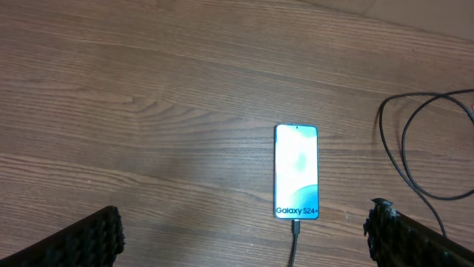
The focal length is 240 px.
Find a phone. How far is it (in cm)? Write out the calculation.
Location: (297, 189)
Edges: (296, 124), (296, 219)
Size in the image = 219 − 124 = 95 px
True size ≈ 15.6 cm
Depth = focal length × true size ÷ size in the image = 240 × 15.6 ÷ 95 = 39.4 cm
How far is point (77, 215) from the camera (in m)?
0.358
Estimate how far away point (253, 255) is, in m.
0.381
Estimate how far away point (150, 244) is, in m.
0.365
